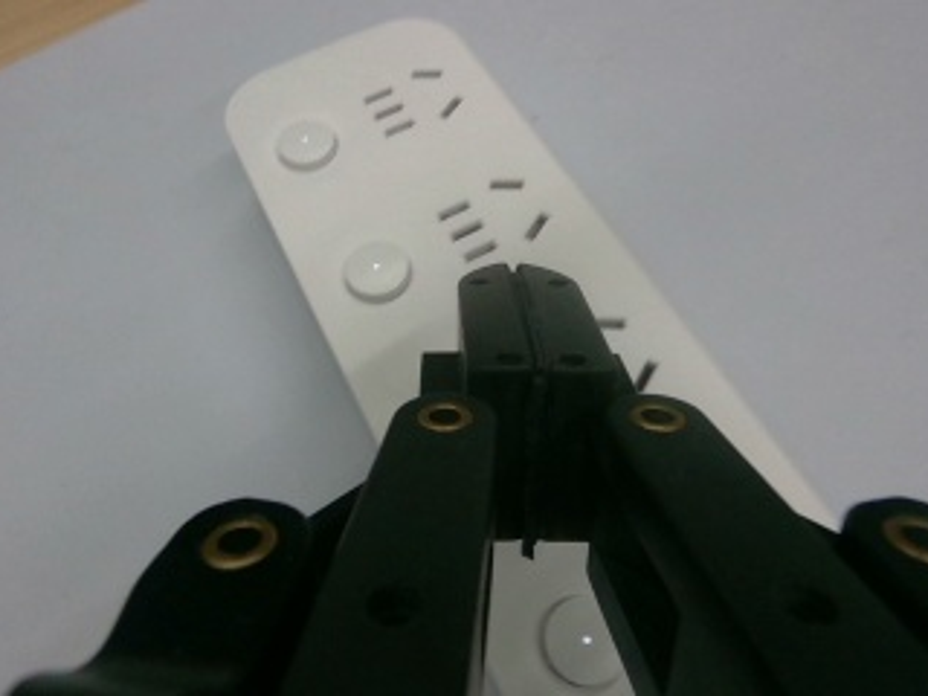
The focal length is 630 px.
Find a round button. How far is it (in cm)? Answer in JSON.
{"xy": [378, 265], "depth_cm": 14.0}
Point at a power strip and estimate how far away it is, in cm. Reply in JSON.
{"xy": [413, 187], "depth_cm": 15.0}
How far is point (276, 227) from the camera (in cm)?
14.8
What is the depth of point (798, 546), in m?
0.057
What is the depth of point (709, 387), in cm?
12.6
